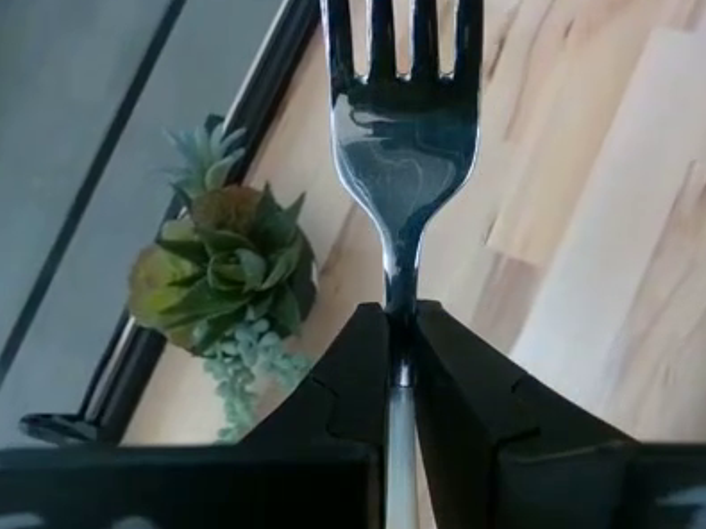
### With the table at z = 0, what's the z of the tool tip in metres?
0.217 m

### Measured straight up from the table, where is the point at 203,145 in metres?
0.084 m

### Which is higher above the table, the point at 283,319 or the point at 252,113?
The point at 283,319

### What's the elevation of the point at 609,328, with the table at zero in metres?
0.000 m

